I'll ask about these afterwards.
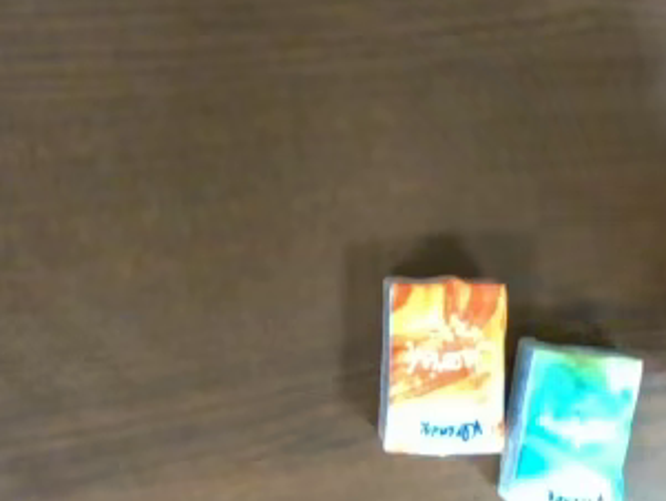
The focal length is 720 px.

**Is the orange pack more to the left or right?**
right

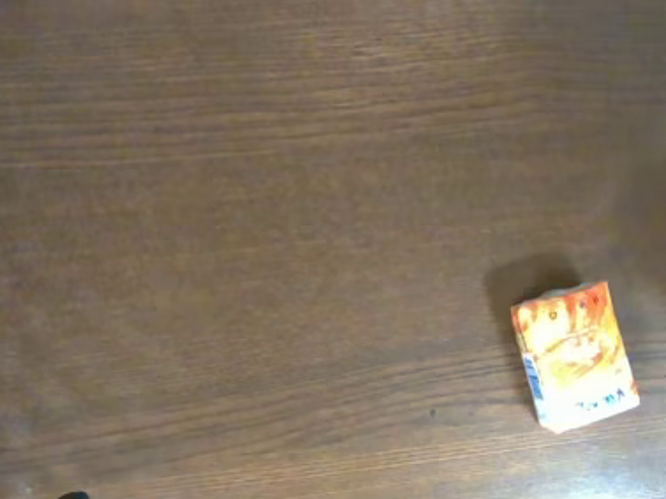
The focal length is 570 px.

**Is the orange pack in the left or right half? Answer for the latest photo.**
right

